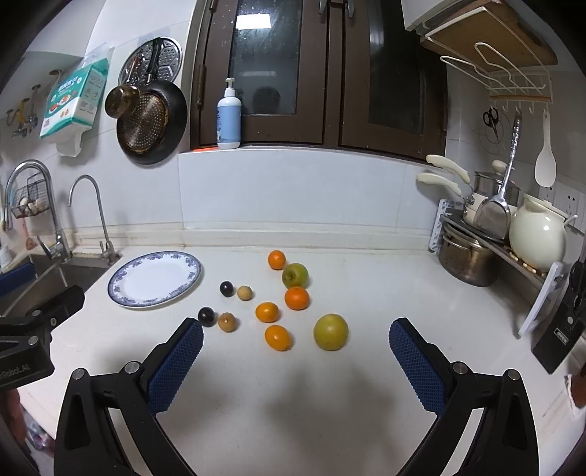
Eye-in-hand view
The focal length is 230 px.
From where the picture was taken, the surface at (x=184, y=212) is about 54 cm away.
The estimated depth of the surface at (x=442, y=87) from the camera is 45 cm.
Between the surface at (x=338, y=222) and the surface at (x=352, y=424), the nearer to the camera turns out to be the surface at (x=352, y=424).
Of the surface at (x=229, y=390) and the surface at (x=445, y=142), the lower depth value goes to the surface at (x=229, y=390).
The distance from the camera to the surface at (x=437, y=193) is 55 cm.
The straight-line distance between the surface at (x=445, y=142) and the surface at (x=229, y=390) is 81 cm.
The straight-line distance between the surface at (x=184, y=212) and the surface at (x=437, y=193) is 71 cm.
